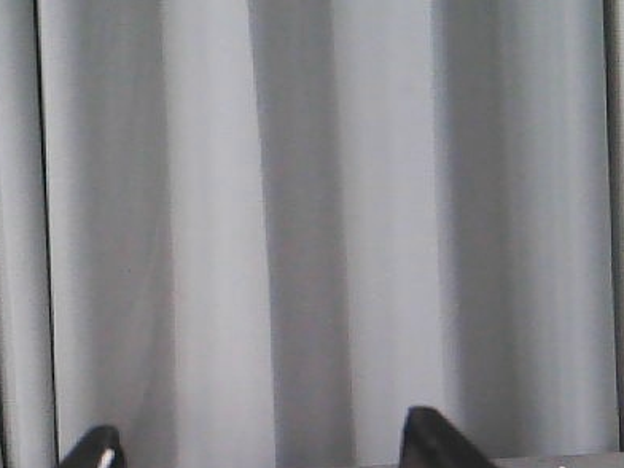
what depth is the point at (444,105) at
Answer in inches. 29.1
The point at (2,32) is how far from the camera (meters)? 0.720
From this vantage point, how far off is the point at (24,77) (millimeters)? 732
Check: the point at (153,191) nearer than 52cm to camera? no
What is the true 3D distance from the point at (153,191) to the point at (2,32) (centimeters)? 20.3
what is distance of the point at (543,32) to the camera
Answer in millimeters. 743
